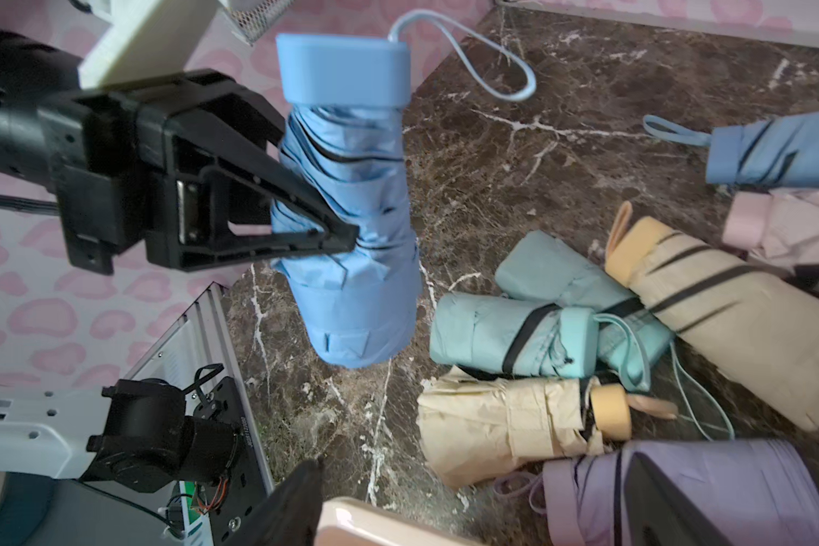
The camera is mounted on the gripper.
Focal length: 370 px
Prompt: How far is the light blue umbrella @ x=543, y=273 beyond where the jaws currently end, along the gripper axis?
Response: 24.6 cm.

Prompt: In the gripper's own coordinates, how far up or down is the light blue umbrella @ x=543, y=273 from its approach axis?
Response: 6.5 cm down.

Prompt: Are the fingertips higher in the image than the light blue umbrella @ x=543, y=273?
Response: No.

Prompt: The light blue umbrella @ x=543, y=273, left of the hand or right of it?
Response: Right.

